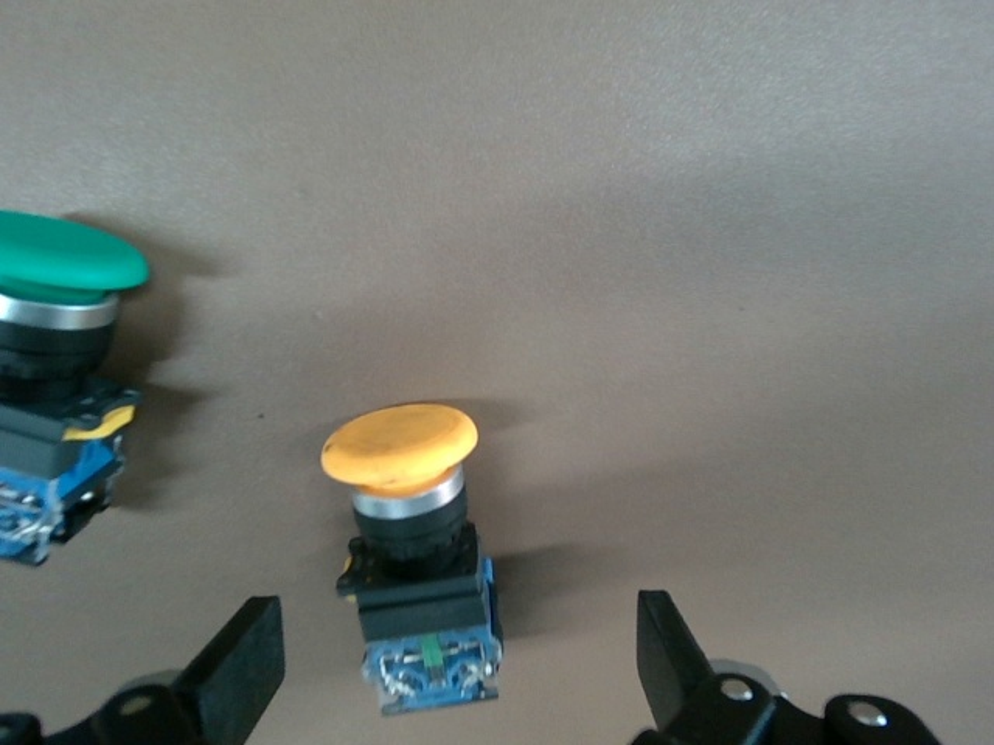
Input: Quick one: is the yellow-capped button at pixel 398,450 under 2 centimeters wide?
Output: no
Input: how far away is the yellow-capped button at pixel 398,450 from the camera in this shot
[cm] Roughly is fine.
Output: 14
